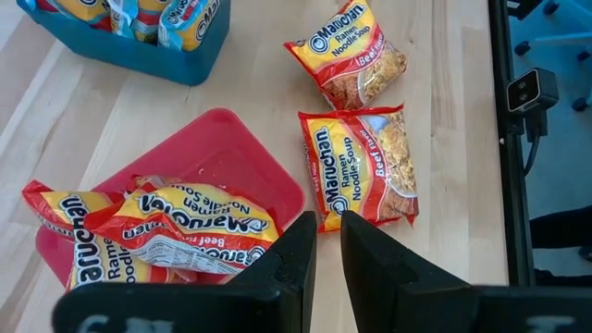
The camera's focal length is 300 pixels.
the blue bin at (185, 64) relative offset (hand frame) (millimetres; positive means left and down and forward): 128, -53, 229
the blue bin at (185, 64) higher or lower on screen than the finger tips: higher
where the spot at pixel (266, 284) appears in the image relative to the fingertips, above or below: below
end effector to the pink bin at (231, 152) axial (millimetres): 224
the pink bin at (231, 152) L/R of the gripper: left
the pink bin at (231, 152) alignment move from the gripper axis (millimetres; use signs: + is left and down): 86, 40
